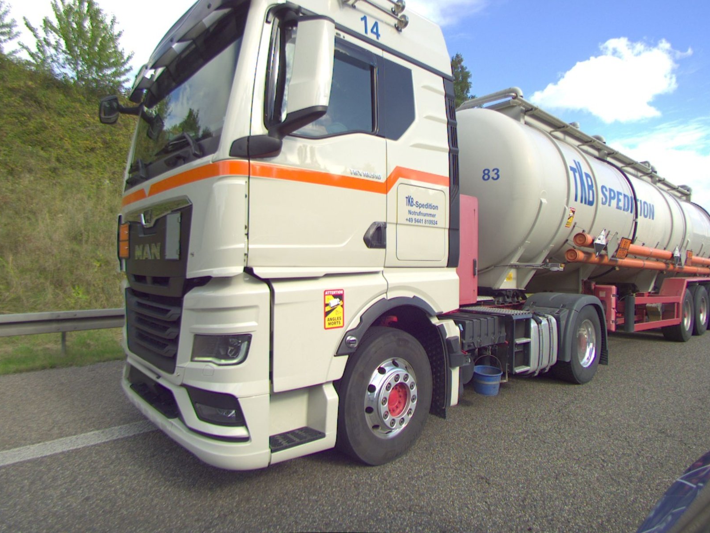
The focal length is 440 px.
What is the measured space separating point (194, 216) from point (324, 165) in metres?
0.89

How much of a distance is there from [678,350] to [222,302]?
8.41m

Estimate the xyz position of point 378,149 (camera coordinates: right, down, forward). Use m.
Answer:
(0.17, -0.81, 3.17)

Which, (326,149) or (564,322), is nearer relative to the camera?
(326,149)

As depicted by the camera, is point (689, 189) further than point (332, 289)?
Yes

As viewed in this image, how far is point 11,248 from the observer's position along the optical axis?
10.5 m

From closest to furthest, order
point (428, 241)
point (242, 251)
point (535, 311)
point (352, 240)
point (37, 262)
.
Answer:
point (242, 251), point (352, 240), point (428, 241), point (535, 311), point (37, 262)

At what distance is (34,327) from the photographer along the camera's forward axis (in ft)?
20.5

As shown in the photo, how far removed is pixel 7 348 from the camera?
8.01 metres

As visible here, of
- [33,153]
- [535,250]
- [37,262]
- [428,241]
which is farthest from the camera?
[33,153]

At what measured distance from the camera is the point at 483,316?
454 cm

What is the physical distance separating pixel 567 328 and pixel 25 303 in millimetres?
10453

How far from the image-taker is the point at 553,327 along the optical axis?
16.8ft

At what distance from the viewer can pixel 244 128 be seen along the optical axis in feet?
8.36

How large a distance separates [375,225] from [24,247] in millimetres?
11250

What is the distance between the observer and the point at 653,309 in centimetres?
864

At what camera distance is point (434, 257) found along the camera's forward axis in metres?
3.63

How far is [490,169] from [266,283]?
3.63m

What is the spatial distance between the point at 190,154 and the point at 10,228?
1084 centimetres

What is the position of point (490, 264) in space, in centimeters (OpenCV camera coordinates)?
(172, -2, 569)

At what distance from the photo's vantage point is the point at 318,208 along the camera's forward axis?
111 inches

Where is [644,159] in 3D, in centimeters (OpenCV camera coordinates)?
(588, -210, 919)

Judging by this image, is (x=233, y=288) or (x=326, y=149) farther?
(x=326, y=149)
